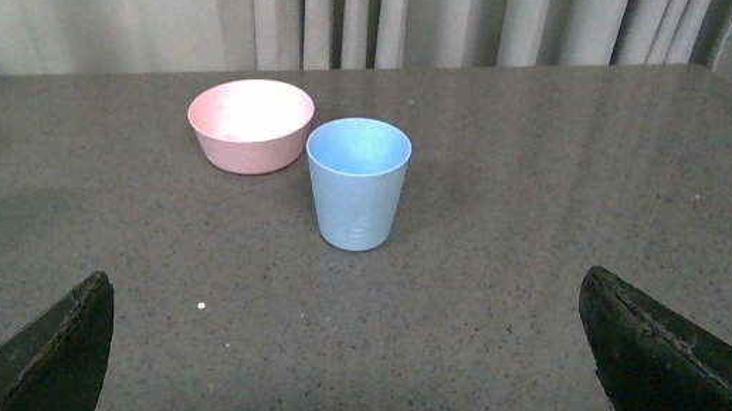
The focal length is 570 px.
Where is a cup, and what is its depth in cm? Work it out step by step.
Position in the image: (359, 158)
Opposite edges: (358, 118), (358, 250)
Size in the image = 250 - 118 = 132 px
Real size ~ 10.3 cm
Distance = focal length * real size / size in the image = 570 * 10.3 / 132 = 44.5 cm
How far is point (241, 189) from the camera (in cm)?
51.2
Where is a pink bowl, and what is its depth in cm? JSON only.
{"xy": [251, 124], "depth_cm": 59.7}
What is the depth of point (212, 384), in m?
0.343
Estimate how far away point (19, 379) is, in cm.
7.1
